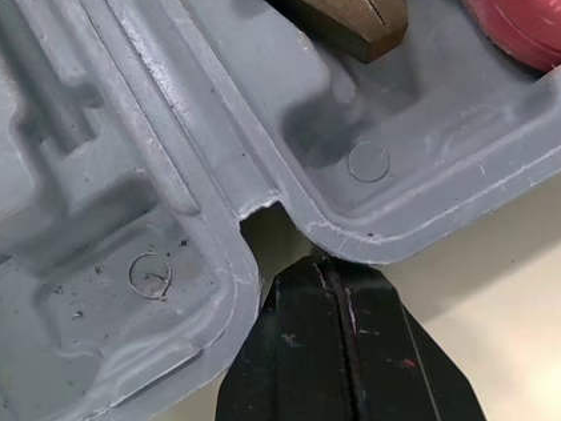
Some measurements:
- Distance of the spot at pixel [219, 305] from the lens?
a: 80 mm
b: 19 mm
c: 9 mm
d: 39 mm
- a
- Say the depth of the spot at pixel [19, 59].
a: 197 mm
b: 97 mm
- b
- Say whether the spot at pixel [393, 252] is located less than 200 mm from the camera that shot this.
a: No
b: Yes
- b
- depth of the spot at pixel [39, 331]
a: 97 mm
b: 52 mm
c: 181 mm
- a
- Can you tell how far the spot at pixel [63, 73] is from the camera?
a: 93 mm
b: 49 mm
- a
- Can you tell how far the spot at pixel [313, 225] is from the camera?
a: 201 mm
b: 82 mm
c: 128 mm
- b
